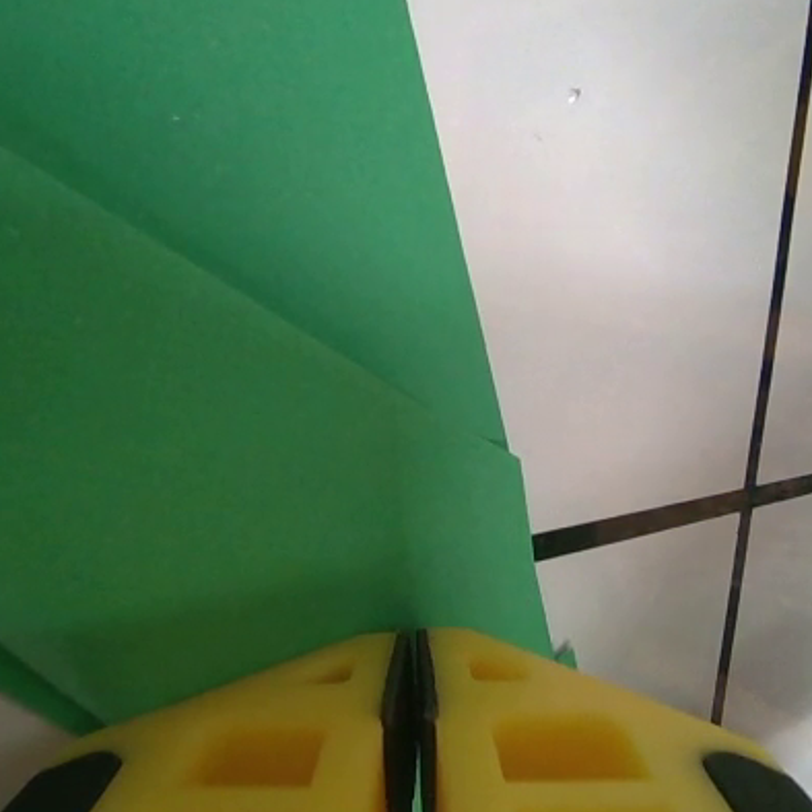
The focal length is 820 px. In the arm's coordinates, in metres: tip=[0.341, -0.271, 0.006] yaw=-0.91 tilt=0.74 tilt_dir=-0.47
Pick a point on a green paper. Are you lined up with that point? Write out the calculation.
Green paper: at (151, 487)
Going straight down, the gripper lands at: (406, 661)
Error right in the picture: about -0.028 m
Error up in the picture: about 0.027 m
Picture right, in the arm's axes = (cos(yaw), sin(yaw)) = (cos(-0.91), sin(-0.91)) = (0.614, -0.790)
Picture up, in the arm's axes = (-sin(yaw), cos(yaw)) = (0.790, 0.614)
Move = error right * picture right + error up * picture up = -0.028 * (0.614, -0.790) + 0.027 * (0.790, 0.614) = (0.004, 0.039) m
Goal = tip + move = (0.341, -0.271) + (0.004, 0.039) = (0.345, -0.232) m
Length of the move = sqrt(0.004^2 + 0.039^2) = 0.039 m
Lined up (within 0.02 m)? 0.039 >= 0.02, so no
